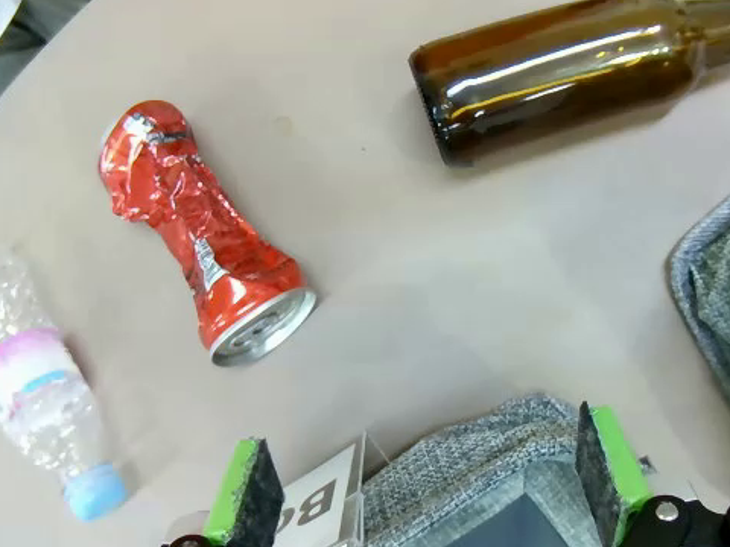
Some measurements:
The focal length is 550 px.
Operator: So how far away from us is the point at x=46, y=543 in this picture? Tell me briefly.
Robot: Approximately 27.9 cm.
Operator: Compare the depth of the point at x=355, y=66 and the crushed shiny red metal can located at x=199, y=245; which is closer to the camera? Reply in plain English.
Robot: The crushed shiny red metal can located at x=199, y=245, I think.
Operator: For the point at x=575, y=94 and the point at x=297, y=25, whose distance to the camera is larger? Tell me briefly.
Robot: The point at x=297, y=25, by depth.
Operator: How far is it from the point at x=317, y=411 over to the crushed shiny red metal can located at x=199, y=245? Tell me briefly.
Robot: Straight line: 9.2 cm.
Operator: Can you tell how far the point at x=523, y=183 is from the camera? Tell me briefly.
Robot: Maybe 24.3 cm.
